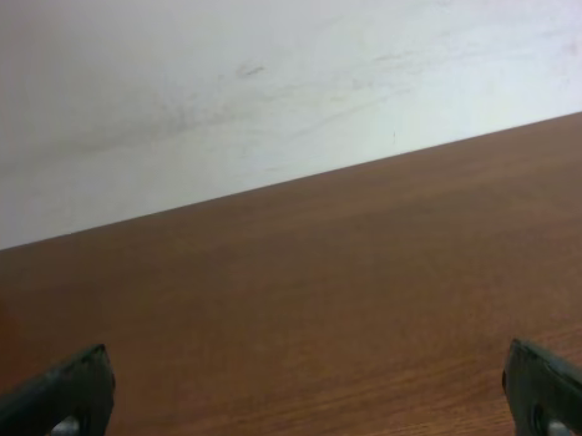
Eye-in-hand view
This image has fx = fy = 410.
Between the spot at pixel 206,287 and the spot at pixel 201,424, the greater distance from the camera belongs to the spot at pixel 206,287.
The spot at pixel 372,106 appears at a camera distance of 586 millimeters.
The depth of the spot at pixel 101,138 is 605 millimeters.
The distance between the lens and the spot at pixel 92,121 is 592 millimeters.
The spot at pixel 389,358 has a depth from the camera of 301 millimeters.
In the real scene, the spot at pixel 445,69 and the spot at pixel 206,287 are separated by 438 millimeters, point to point.
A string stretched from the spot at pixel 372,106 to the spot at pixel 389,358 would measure 394 millimeters.
